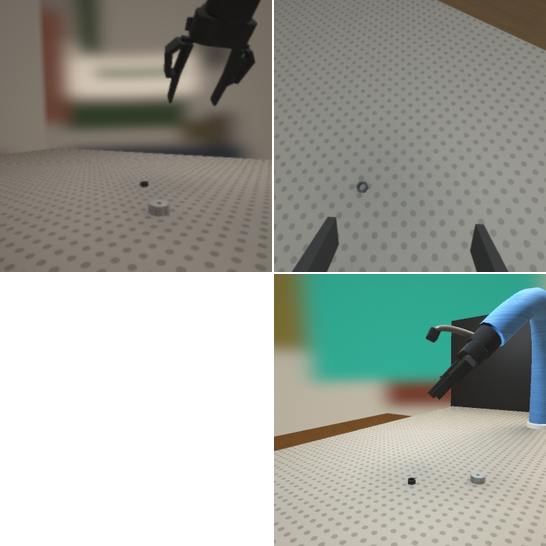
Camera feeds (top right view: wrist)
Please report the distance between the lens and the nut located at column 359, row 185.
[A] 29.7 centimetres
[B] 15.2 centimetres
A
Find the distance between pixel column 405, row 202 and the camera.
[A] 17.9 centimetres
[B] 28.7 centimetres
B
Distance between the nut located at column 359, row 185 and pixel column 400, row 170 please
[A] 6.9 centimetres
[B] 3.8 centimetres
A
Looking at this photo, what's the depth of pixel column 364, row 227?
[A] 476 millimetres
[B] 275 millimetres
B
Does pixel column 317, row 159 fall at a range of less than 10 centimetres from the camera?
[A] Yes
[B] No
B
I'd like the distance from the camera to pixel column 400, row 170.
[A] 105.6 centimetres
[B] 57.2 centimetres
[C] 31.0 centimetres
C
